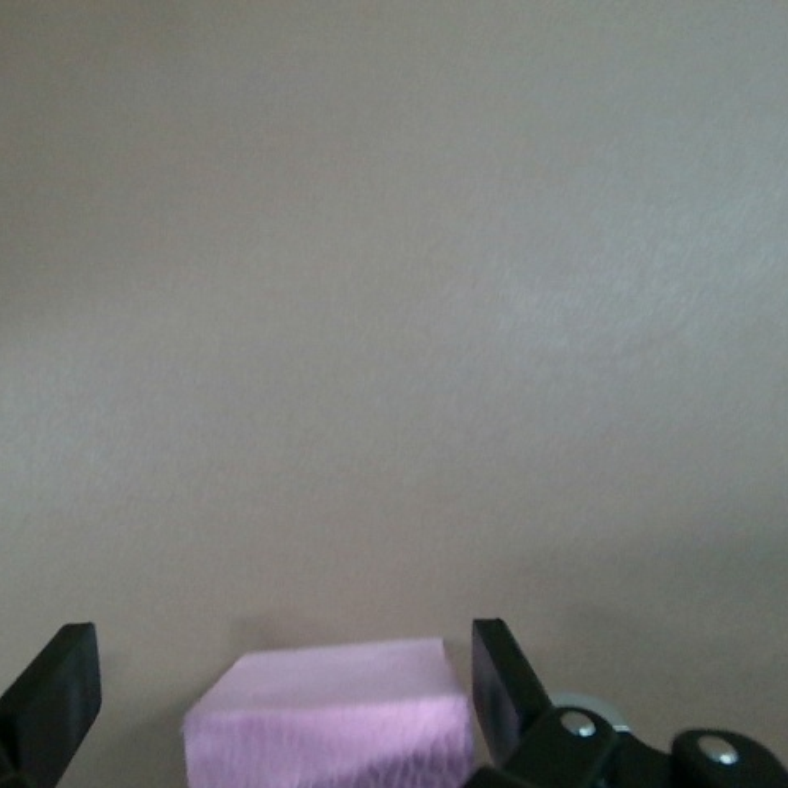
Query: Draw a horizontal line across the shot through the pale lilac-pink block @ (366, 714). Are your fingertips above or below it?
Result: In the shot, the fingertips are above the pale lilac-pink block @ (366, 714).
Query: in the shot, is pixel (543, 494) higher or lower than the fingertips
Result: Pixel (543, 494) is higher in the shot.
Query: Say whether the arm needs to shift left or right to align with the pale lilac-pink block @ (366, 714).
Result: Right, as far as I can tell.
